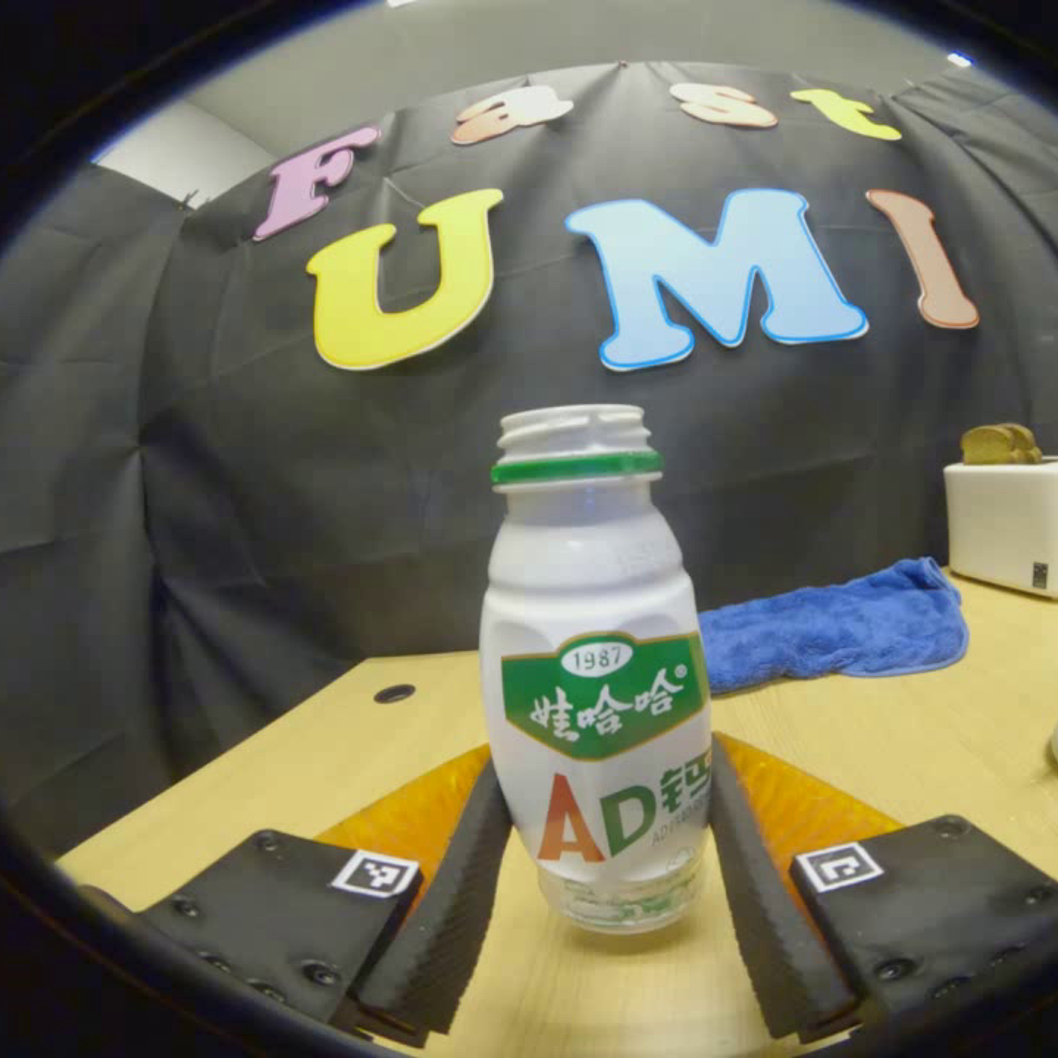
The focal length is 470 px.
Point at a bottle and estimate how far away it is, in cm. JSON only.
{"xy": [598, 700], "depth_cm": 9.0}
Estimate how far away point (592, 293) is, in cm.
57.6
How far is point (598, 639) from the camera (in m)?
0.090
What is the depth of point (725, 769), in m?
0.111
